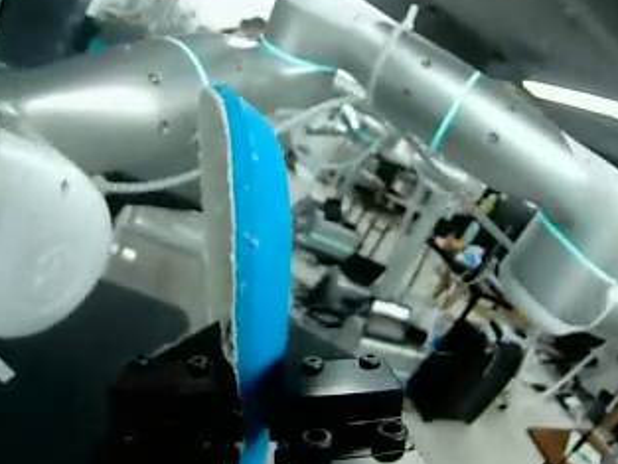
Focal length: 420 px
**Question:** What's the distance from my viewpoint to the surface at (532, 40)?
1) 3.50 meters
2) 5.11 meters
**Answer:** 1

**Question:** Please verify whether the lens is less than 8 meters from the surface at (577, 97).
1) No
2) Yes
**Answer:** 2

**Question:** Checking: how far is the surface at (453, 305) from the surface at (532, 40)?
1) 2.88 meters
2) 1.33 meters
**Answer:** 1

